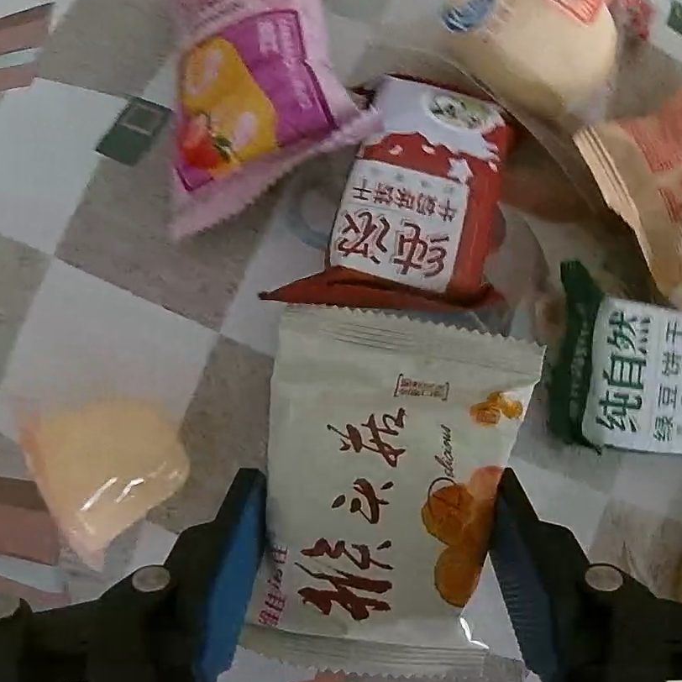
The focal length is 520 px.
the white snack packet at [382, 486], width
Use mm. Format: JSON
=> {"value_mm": 49}
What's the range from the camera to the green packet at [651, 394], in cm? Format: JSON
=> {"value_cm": 12.6}
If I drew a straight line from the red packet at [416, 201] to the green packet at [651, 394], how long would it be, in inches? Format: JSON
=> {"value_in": 3.2}
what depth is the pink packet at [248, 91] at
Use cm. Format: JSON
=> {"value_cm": 11.7}
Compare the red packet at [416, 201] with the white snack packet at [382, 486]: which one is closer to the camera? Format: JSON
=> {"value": "white snack packet"}
